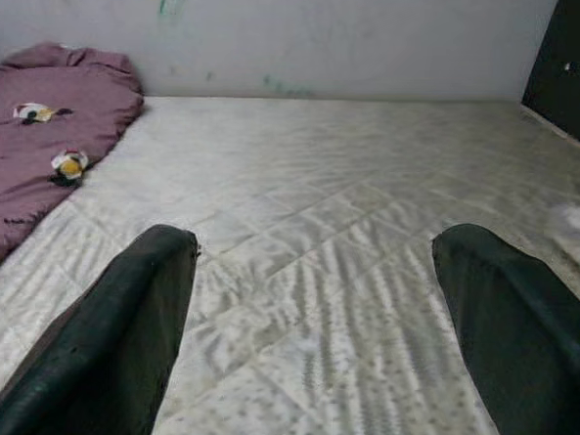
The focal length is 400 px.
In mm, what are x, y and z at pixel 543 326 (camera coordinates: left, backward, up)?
(-41, -65, -17)

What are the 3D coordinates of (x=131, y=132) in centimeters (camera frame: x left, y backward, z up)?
(41.9, -105.2, 22.4)

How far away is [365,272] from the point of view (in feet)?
2.089

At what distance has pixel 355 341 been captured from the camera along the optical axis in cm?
52.8

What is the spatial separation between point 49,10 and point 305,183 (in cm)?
96.5

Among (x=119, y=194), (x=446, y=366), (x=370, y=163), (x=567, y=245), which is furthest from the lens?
(x=370, y=163)

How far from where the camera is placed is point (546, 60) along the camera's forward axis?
3.907ft

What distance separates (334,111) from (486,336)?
118.2cm

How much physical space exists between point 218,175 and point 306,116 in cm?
40.9

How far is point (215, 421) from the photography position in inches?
17.24

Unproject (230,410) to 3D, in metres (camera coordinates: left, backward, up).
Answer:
(0.067, -0.449, -0.216)

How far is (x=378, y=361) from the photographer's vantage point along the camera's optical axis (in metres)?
0.505

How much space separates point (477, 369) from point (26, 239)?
0.778 meters

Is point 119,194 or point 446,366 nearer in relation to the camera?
point 446,366

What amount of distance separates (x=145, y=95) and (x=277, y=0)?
1.692ft

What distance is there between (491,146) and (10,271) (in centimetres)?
107.9

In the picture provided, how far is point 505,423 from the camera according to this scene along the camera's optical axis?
2.98 inches

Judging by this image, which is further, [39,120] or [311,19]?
[311,19]

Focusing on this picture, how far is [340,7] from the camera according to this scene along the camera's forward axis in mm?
1170

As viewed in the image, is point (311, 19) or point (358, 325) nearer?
point (358, 325)

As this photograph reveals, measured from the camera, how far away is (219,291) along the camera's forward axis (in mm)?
596

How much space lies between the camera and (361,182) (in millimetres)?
865

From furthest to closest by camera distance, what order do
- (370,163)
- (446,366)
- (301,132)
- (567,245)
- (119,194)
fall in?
(301,132) → (370,163) → (119,194) → (567,245) → (446,366)
